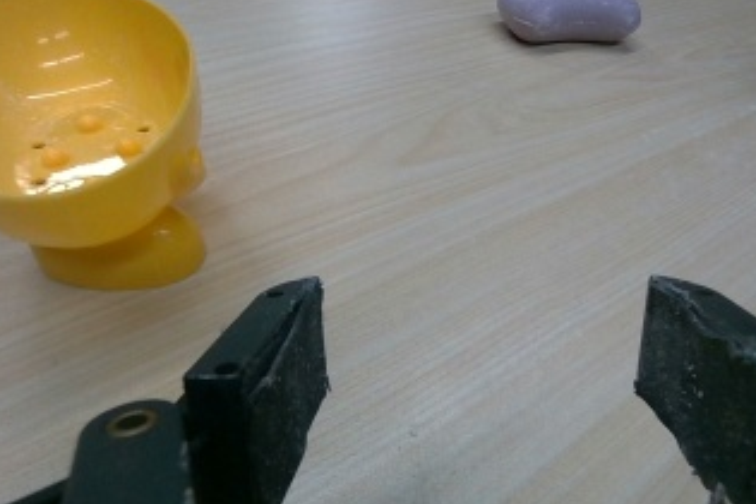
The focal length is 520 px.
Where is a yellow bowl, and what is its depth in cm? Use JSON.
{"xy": [68, 87], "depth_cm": 18.5}
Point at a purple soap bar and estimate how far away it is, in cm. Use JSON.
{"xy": [548, 13], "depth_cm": 32.1}
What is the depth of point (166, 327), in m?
0.159
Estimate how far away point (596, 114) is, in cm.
28.7
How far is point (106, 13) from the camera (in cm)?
18.7
